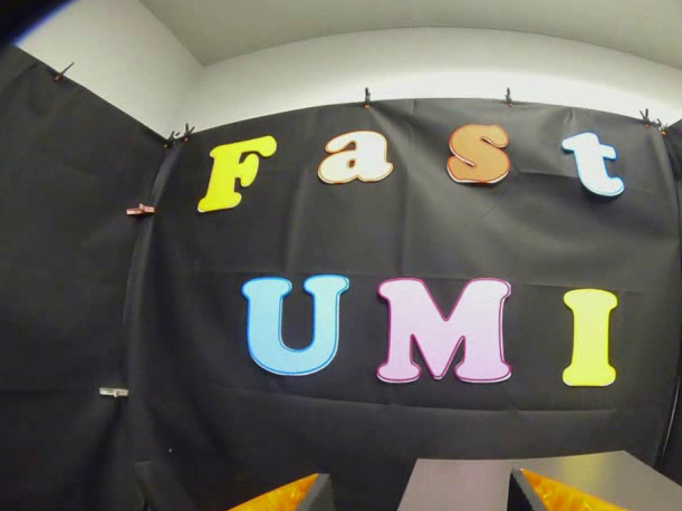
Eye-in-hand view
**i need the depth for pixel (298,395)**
Approx. 0.426 meters.

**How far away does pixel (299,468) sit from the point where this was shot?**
Approx. 0.392 meters.

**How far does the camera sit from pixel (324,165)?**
Approx. 0.542 meters.

